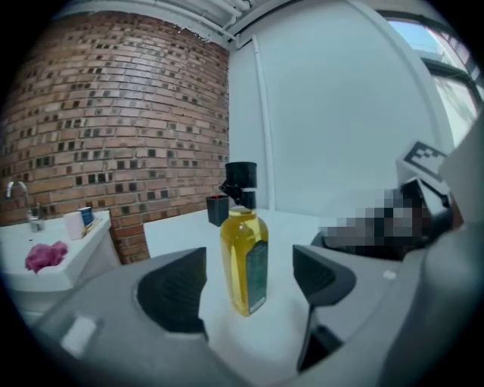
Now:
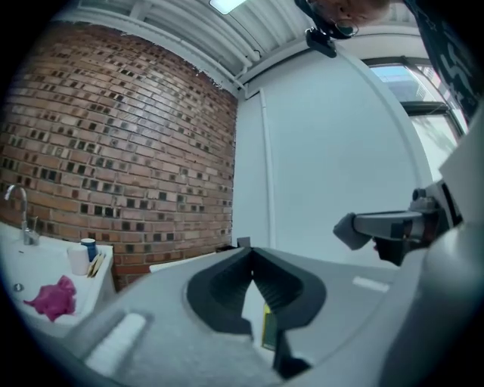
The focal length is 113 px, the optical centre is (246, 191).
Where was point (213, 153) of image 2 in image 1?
[203, 105]
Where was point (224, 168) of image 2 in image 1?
[217, 120]
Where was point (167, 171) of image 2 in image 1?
[154, 127]
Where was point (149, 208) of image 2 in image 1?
[139, 167]
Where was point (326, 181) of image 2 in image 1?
[329, 122]
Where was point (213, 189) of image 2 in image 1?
[206, 143]
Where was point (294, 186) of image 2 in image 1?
[293, 129]
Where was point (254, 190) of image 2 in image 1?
[250, 139]
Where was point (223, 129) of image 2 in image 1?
[213, 81]
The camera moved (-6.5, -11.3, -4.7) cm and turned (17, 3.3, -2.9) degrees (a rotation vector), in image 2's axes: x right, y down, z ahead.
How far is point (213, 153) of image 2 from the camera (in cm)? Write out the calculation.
Match in image 1: (203, 105)
Lens distortion: too large to triangulate
Depth by eye ~ 87.5 cm
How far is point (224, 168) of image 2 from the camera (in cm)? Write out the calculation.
Match in image 1: (217, 120)
Lens distortion: too large to triangulate
Depth by eye ~ 95.4 cm
